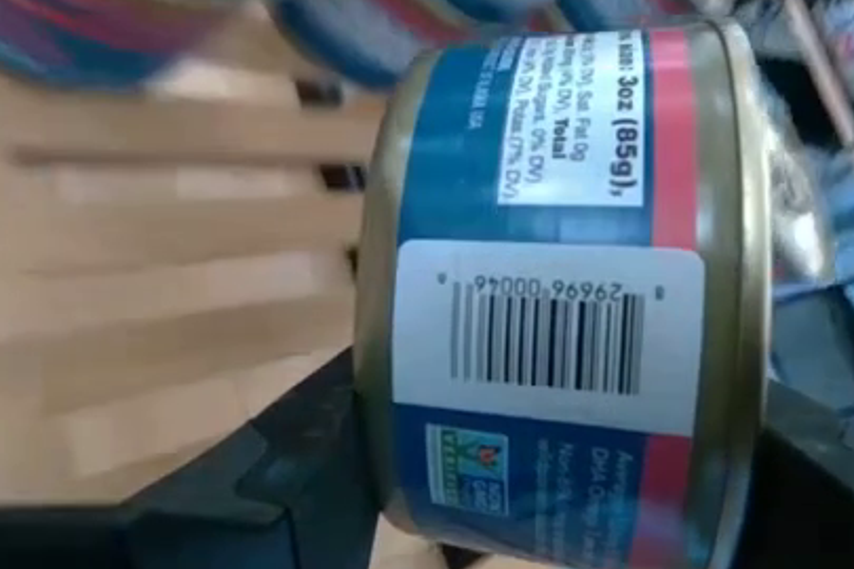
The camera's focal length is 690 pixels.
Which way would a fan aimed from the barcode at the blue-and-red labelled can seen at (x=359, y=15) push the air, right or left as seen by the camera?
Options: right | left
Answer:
left
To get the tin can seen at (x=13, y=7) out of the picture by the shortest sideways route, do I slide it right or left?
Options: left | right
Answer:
left
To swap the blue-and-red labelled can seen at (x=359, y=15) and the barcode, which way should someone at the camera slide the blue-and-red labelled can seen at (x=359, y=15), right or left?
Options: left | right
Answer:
right
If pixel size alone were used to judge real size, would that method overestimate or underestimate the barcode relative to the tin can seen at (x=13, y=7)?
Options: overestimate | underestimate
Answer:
overestimate
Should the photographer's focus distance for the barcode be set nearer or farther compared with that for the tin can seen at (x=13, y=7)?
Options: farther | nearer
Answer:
nearer
